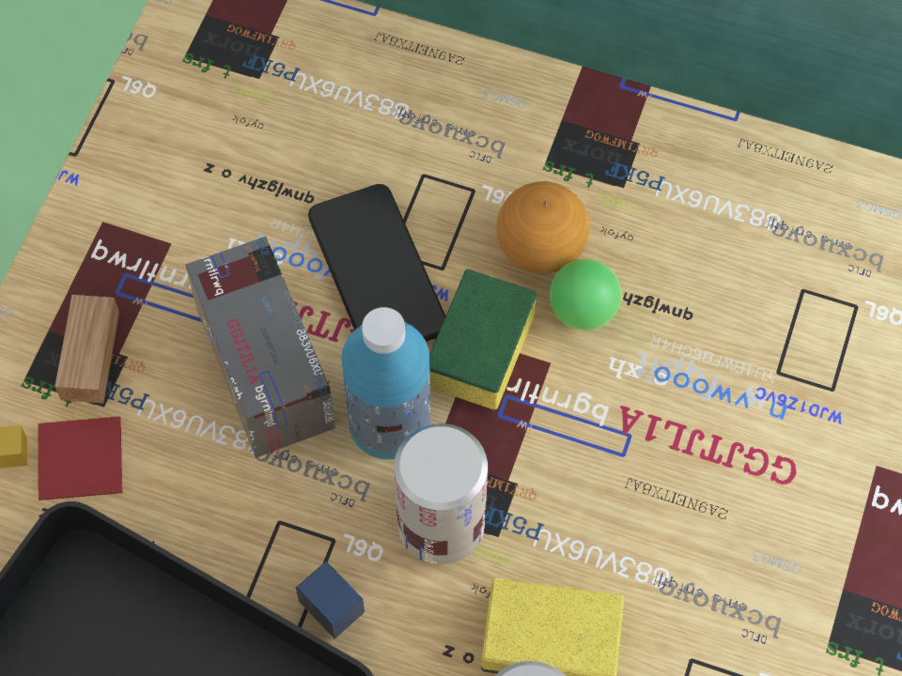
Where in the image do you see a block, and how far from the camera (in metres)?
[330, 599], 1.369 metres

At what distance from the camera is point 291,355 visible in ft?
4.62

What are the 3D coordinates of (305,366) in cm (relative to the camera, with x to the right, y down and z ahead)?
(-10.8, 2.1, 140.3)

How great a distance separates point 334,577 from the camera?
1376mm

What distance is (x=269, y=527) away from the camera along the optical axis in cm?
142.9

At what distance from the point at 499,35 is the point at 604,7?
12.9 centimetres

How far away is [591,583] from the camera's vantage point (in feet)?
4.63

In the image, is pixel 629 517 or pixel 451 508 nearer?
pixel 451 508

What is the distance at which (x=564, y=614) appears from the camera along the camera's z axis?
1.37m

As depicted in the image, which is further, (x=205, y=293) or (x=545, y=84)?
(x=545, y=84)

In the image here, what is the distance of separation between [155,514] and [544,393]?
0.32 meters

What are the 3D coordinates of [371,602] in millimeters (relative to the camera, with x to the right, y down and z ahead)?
(-59, 198, 1403)

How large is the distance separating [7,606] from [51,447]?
13.2cm

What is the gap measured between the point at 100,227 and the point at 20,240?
85.1 cm

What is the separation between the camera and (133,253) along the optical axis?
5.030 ft

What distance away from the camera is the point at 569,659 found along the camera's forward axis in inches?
53.27

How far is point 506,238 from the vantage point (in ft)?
4.87

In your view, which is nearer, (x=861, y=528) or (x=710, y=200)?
(x=861, y=528)
